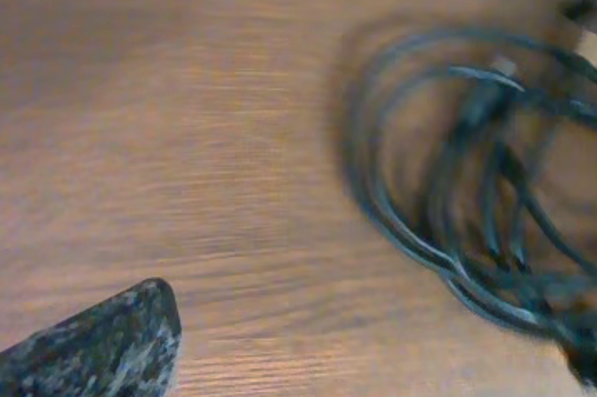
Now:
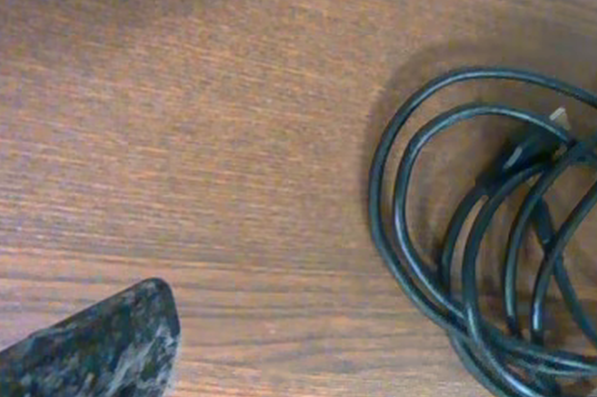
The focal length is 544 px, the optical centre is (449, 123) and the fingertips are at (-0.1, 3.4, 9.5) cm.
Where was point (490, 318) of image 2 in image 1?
[476, 256]
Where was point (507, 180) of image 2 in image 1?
[471, 134]
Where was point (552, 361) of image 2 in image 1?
[540, 284]
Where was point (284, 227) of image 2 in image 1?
[279, 211]
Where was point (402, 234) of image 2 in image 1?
[385, 198]
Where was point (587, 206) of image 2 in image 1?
[549, 142]
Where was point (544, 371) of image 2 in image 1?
[534, 294]
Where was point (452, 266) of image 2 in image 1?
[435, 217]
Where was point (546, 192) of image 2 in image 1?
[509, 137]
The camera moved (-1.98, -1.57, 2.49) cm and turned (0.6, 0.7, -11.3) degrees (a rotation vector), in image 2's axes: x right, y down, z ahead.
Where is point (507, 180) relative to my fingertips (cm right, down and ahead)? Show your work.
Same point in image 1: (471, 134)
Lens distortion: small
Without the rotation = (471, 134) rotated by (-0.6, -0.7, 11.3) degrees = (461, 143)
Disparity in x = 461 - 507 = -46 px
Pixels from centre = 461 - 449 = 12 px
Depth = (focal length × move right - pixels from centre × move ahead) / disparity = (544 × (-1.98) - 12 × 2.49) / (-46) = (-1077.12 - 29.88) / (-46) = -1107 / (-46) = 24.1 cm
Right of the camera = (x - centre x) × depth / focal length = (507 - 449) × 24.1 / 544 = 2.6 cm
Down from the camera = (y - centre y) × depth / focal length = (180 - 123) × 24.1 / 544 = 2.5 cm
From the fingertips = (right, down, depth) - fingertips = (2.6, 2.5, 24.1) - (-0.1, 3.4, 9.5) = (2.7, -0.9, 14.6) cm
Would closing now pinch that exact spot? no
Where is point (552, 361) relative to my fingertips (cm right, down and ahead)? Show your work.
Same point in image 1: (540, 284)
Lens distortion: small
Without the rotation = (540, 284) rotated by (-0.6, -0.7, 11.3) degrees = (500, 304)
Disparity in y = 304 - 361 = -57 px
Pixels from centre = 304 - 123 = 181 px
Depth = (focal length × move down - pixels from centre × move ahead) / disparity = (544 × (-1.57) - 181 × 2.49) / (-57) = (-854.08 - 450.69) / (-57) = -1304.77 / (-57) = 22.9 cm
Right of the camera = (x - centre x) × depth / focal length = (552 - 449) × 22.9 / 544 = 4.3 cm
Down from the camera = (y - centre y) × depth / focal length = (361 - 123) × 22.9 / 544 = 10.0 cm
From the fingertips = (right, down, depth) - fingertips = (4.3, 10.0, 22.9) - (-0.1, 3.4, 9.5) = (4.4, 6.6, 13.4) cm
Would closing now pinch that exact spot? no
